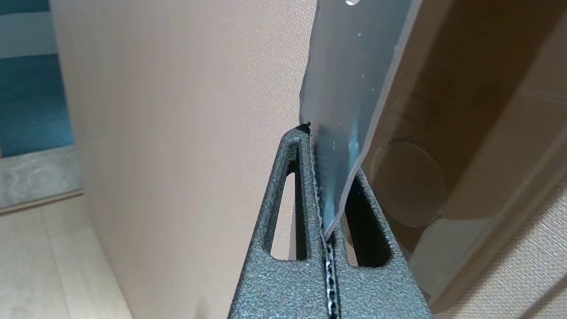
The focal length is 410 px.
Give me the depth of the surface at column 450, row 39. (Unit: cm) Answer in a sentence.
The camera sees the surface at column 450, row 39 at a depth of 13.1 cm.
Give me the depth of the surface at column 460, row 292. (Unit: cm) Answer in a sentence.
The camera sees the surface at column 460, row 292 at a depth of 16.6 cm.
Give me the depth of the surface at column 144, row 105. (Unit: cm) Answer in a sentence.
The camera sees the surface at column 144, row 105 at a depth of 46.8 cm.
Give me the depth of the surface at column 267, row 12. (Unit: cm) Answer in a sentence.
The camera sees the surface at column 267, row 12 at a depth of 23.3 cm.
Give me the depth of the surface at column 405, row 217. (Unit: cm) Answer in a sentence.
The camera sees the surface at column 405, row 217 at a depth of 16.5 cm.
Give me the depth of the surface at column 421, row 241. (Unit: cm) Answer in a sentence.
The camera sees the surface at column 421, row 241 at a depth of 16.1 cm.
